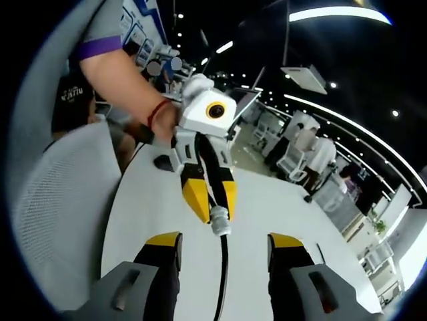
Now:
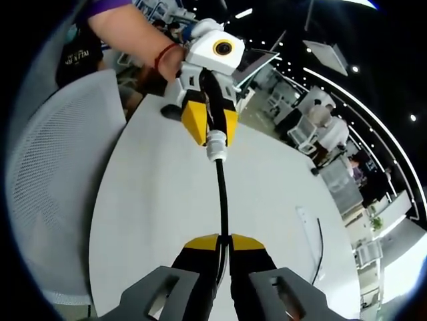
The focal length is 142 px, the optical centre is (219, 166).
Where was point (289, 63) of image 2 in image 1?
[270, 93]
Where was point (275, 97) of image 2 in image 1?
[261, 129]
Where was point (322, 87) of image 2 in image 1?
[304, 111]
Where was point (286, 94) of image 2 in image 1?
[271, 124]
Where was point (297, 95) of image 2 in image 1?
[282, 123]
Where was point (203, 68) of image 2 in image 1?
[197, 133]
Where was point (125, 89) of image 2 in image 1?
[116, 132]
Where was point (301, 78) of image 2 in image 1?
[284, 105]
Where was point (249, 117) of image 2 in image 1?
[238, 152]
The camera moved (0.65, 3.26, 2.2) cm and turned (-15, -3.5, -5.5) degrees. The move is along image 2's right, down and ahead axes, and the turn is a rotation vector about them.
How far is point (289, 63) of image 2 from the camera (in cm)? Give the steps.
In image 1: (270, 93)
Lens distortion: too large to triangulate
Depth by eye ≈ 359.0 cm
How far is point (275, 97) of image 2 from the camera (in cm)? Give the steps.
In image 1: (261, 129)
Lens distortion: too large to triangulate
Depth by eye ≈ 396.2 cm
